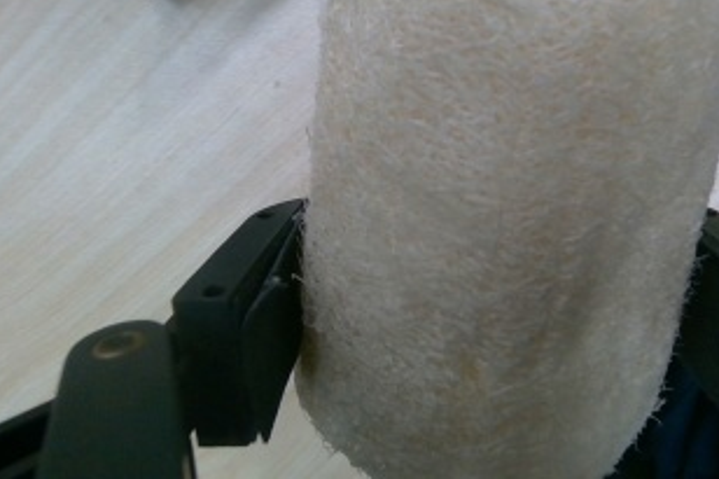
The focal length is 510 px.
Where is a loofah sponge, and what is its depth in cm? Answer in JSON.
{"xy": [533, 36], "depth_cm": 5.4}
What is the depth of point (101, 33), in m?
0.159
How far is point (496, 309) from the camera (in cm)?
6.4
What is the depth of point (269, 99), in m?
0.171
